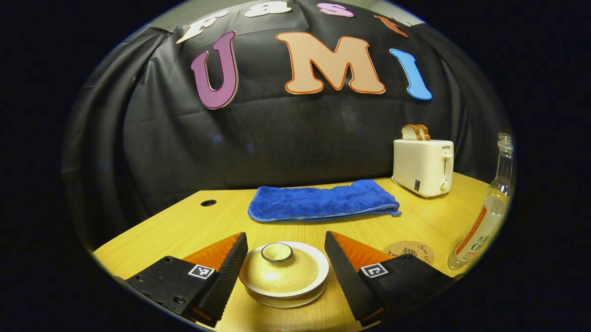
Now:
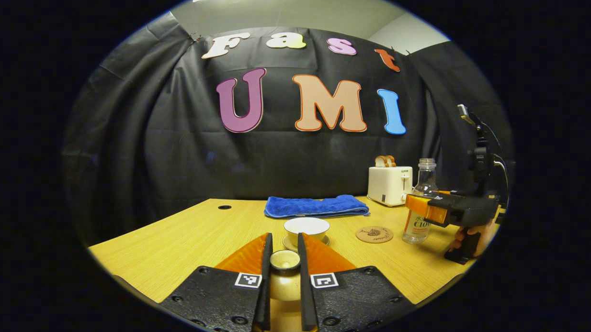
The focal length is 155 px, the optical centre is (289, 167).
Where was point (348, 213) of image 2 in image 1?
[369, 213]
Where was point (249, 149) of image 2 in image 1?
[233, 126]
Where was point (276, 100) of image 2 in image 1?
[258, 63]
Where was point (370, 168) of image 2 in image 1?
[396, 141]
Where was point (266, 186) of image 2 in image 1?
[258, 171]
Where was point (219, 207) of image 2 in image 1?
[202, 204]
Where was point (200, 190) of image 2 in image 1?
[186, 182]
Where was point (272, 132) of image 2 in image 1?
[258, 101]
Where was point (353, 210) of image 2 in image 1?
[377, 209]
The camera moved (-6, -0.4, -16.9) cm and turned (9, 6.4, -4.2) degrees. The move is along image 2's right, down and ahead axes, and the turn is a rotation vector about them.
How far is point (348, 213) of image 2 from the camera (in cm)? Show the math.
In image 1: (369, 213)
Lens distortion: too large to triangulate
Depth ≈ 43.2 cm
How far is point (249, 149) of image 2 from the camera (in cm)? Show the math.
In image 1: (233, 126)
Lens distortion: too large to triangulate
Depth ≈ 62.8 cm
